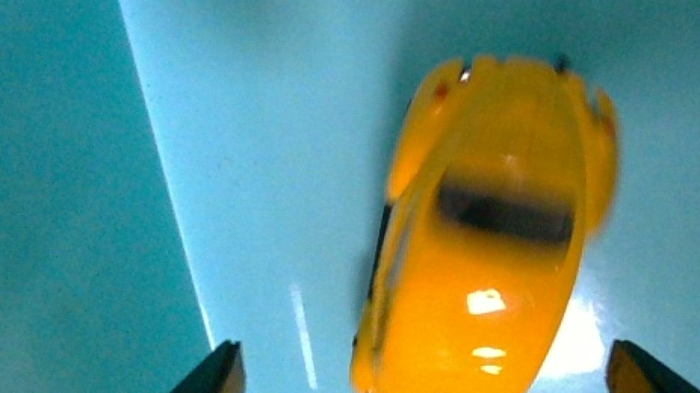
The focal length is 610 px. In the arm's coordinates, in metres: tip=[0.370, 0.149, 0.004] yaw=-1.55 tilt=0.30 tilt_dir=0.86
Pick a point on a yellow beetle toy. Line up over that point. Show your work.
Yellow beetle toy: at (486, 244)
Where the gripper would land: (424, 306)
Offset right in the picture ≈ 0.010 m
Offset up in the picture ≈ 0.014 m
Picture right, in the arm's axes = (cos(yaw), sin(yaw)) = (cos(-1.55), sin(-1.55)) = (0.021, -1.000)
Picture up, in the arm's axes = (-sin(yaw), cos(yaw)) = (1.000, 0.021)
Move = offset right × picture right + offset up × picture up = 0.010 × (0.021, -1.000) + 0.014 × (1.000, 0.021) = (0.014, -0.010) m
New position = tip + move = (0.370, 0.149) + (0.014, -0.010) = (0.384, 0.139) m
Length of the move = √(0.014² + (-0.010)²) = 0.017 m
Lined up already (within 0.02 m)? 0.017 < 0.02, so yes
